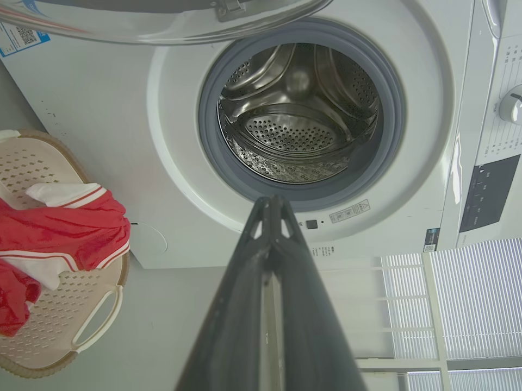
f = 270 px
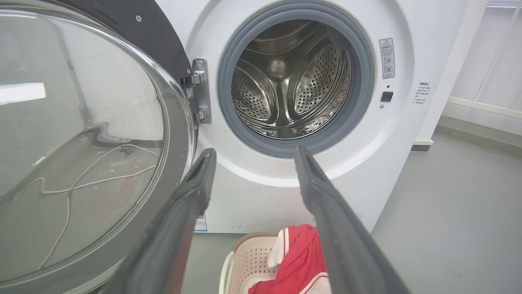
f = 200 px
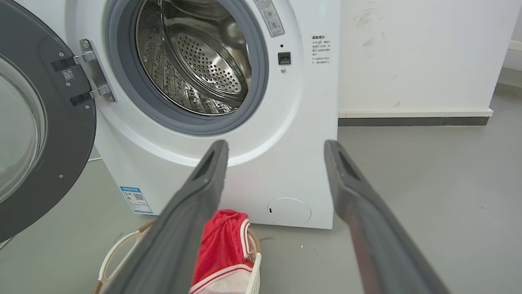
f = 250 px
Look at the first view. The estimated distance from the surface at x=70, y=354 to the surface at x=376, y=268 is 1.660 m.
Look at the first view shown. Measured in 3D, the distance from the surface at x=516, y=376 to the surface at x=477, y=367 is 0.191 m.
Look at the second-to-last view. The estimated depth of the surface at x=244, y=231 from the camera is 0.634 m.
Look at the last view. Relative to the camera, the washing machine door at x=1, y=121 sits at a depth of 0.419 m.
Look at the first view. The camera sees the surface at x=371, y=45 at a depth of 0.364 m.
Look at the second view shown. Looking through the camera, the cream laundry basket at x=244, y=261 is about 0.511 m away.
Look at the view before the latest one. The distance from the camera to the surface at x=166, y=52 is 0.311 m.
